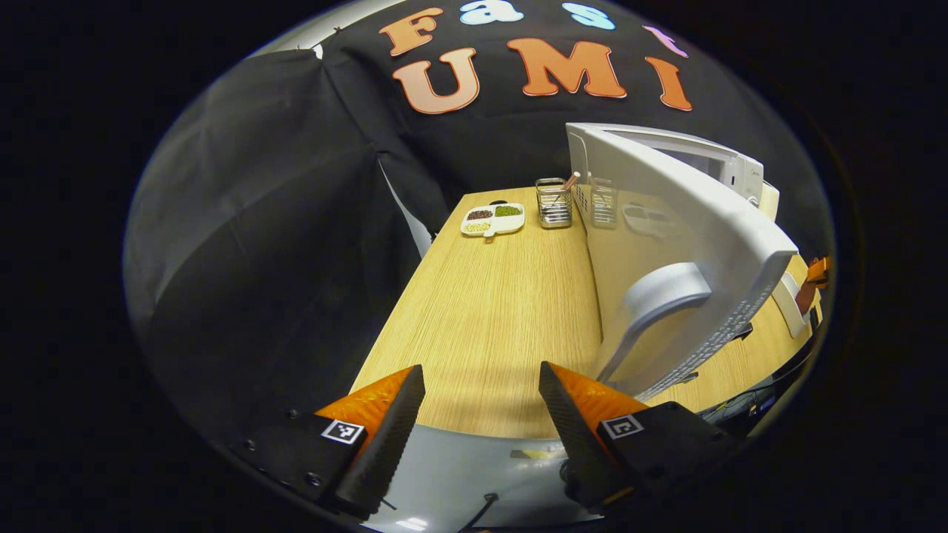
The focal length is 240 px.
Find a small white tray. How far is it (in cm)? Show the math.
Pixel: (501, 224)
Edges: (461, 224), (525, 217)
Size in pixels = sqrt((525 - 461)^2 + (224 - 217)^2) = 64 px
True size ≈ 17.2 cm
Depth = focal length * true size / size in pixels = 240 * 17.2 / 64 = 64.5 cm
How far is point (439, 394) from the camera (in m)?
0.271
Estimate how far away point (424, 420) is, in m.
0.240
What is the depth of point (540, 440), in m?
0.195
